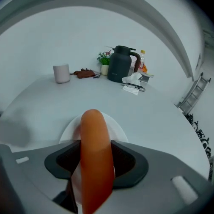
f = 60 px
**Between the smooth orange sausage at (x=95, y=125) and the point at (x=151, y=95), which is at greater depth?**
point at (x=151, y=95)

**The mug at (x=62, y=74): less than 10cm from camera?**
no

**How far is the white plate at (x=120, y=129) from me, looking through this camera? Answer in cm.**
13.6

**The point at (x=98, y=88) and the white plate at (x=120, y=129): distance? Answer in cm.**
21.2

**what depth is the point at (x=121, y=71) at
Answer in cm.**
34.5

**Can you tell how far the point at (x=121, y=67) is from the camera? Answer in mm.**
331

